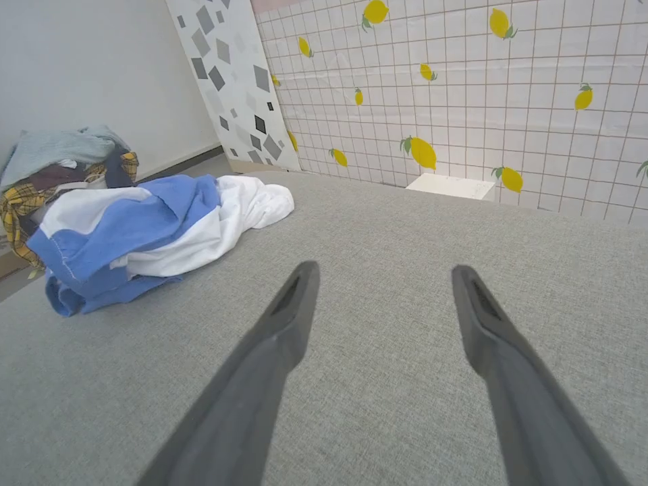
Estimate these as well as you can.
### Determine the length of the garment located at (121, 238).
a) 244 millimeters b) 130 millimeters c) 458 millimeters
a

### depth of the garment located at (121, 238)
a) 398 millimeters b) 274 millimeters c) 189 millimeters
b

